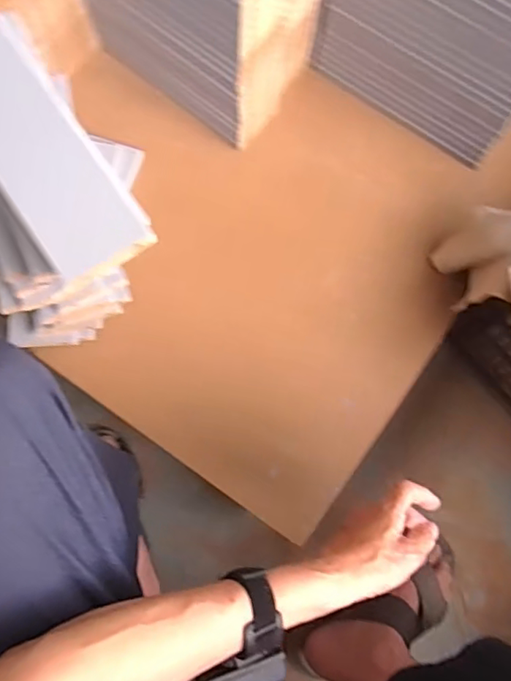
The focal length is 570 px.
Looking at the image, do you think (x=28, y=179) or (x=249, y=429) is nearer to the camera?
(x=28, y=179)

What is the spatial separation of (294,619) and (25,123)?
465mm

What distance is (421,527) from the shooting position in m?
0.528

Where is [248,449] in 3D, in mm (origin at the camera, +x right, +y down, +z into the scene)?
(-11, 143, 718)

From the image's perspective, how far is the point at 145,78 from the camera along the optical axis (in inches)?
32.43

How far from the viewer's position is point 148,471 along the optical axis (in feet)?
2.690

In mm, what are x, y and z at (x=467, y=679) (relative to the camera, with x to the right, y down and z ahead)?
(240, 389, 631)

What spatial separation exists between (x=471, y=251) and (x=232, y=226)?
314 millimetres

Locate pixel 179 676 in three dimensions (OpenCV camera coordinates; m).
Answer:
(-0.054, 0.237, 0.377)

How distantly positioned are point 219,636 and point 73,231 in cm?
33.9

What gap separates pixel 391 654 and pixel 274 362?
379 millimetres

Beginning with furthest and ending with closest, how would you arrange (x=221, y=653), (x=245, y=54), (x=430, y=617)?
(x=430, y=617) → (x=245, y=54) → (x=221, y=653)

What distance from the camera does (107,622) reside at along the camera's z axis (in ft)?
1.163

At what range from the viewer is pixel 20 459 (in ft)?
1.218

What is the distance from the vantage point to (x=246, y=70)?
2.273 ft

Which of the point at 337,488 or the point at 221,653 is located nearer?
the point at 221,653

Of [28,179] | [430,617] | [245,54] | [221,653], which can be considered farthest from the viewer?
[430,617]

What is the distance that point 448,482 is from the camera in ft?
2.725

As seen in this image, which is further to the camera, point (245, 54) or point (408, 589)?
point (408, 589)

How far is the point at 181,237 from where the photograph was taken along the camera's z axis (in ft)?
2.656

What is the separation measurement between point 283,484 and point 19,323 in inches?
14.82

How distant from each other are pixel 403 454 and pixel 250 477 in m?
0.272

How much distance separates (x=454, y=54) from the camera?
2.347 ft
